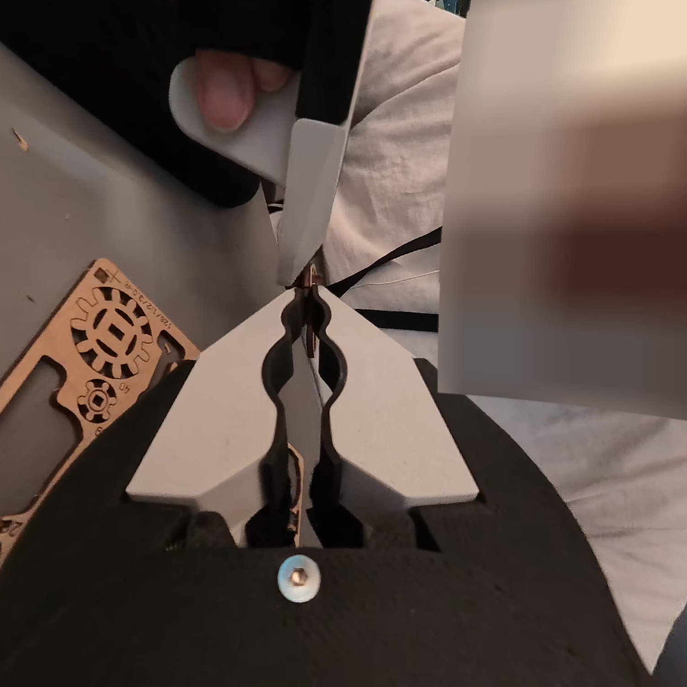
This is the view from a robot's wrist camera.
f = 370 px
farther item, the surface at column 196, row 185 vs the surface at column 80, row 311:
The surface at column 196, row 185.
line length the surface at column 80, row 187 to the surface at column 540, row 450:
12.6 in.
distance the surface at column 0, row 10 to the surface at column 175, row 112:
2.0 in.
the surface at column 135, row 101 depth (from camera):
5.0 in.
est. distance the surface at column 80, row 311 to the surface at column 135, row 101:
3.4 in.
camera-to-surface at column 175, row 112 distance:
4.3 in.
